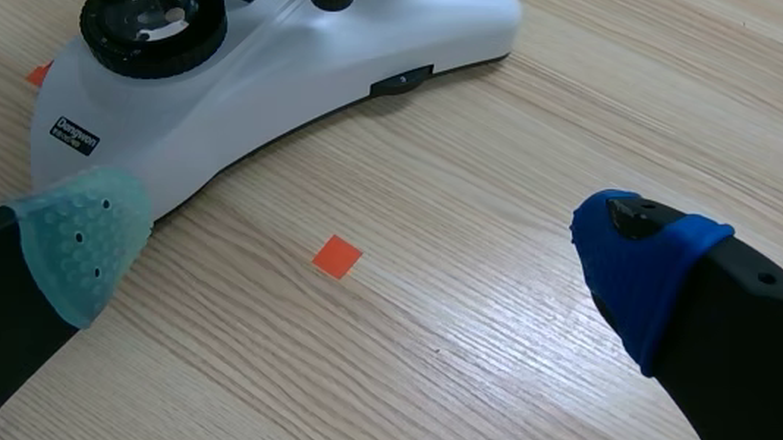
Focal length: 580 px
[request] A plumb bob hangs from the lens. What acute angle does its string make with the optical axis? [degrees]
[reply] around 28 deg
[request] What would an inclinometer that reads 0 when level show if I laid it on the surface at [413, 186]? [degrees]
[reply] around 0 deg
